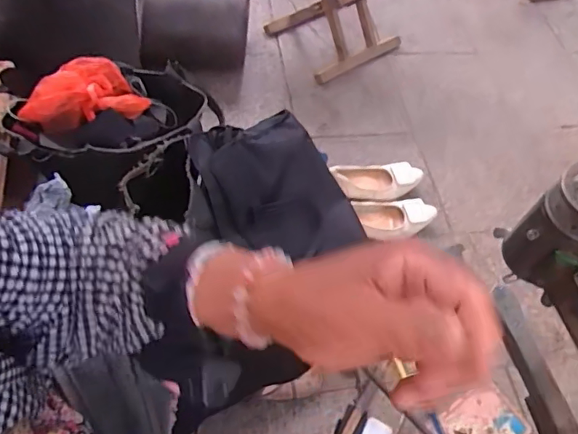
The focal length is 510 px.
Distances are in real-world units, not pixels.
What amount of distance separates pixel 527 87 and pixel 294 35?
0.623m

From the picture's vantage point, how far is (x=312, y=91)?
1300mm

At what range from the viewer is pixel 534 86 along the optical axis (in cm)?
131.7

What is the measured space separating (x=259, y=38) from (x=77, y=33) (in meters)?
0.502

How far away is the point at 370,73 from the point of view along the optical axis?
1324mm

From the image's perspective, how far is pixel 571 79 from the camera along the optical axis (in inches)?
52.08

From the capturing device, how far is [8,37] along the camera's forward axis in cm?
103.5

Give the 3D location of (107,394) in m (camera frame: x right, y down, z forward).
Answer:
(-0.160, 0.156, 0.449)

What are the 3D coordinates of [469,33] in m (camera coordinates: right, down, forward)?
(0.503, -0.512, 1.420)

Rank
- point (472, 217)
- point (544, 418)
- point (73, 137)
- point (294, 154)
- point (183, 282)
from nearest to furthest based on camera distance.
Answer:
point (183, 282), point (544, 418), point (73, 137), point (294, 154), point (472, 217)

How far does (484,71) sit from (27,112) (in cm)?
111.1

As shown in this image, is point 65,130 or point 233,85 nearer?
point 65,130

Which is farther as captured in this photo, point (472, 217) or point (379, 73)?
point (379, 73)

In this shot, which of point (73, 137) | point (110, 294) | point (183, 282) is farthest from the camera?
point (73, 137)

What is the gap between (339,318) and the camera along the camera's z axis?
0.228m

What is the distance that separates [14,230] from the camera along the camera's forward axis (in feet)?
1.041

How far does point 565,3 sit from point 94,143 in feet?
4.721

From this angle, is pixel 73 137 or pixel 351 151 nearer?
pixel 73 137

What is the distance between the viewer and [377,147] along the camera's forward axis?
1.198m

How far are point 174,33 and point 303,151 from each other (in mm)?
523

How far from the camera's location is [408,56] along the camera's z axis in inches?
54.47

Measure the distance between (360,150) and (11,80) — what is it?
0.729 meters

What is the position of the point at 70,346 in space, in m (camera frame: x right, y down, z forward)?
(-0.162, 0.096, 0.377)
